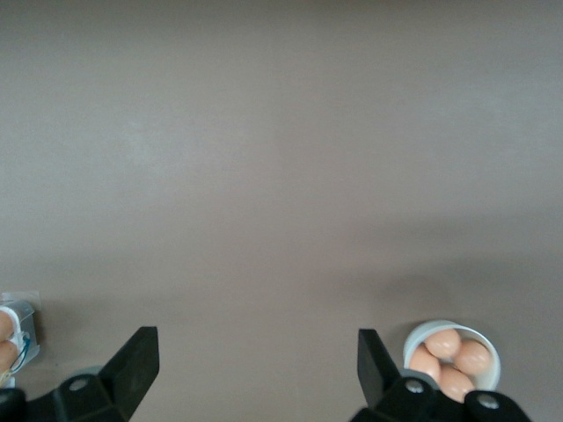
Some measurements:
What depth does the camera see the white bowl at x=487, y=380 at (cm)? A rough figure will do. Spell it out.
forty-four centimetres
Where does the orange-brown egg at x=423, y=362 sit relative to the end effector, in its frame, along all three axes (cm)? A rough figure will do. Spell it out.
twenty centimetres to the right, seventeen centimetres down, twenty-six centimetres forward
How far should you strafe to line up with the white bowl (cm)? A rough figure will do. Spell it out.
twenty-eight centimetres to the right
